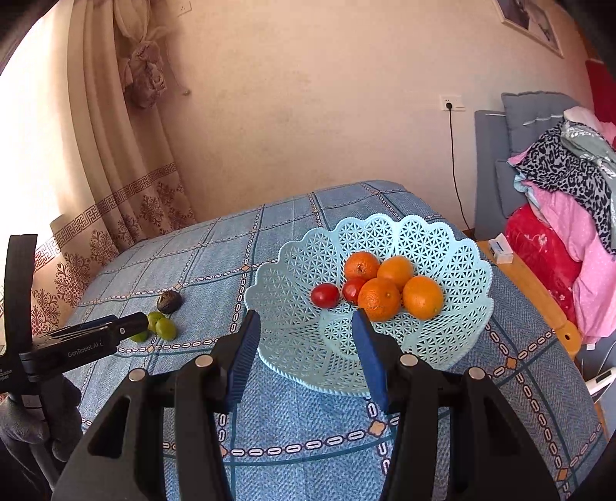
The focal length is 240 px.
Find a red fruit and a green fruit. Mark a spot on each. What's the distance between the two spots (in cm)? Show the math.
Red fruit: pixel (323, 296), depth ≈ 23.1 cm
Green fruit: pixel (165, 327), depth ≈ 24.7 cm
Gap in the image plane ≈ 19.7 cm
Depth gap = 24.7 - 23.1 = 1.6 cm
Total distance = sqrt(gap in the image plane^2 + depth gap^2) = sqrt(19.7^2 + 1.6^2) = 19.8 cm
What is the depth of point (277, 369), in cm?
13.5
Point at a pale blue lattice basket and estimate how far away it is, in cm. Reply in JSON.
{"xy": [307, 343], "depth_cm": 20.1}
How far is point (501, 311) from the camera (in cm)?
16.8
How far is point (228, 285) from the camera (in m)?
0.324
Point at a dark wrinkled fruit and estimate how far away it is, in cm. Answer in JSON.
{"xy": [169, 300], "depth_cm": 29.7}
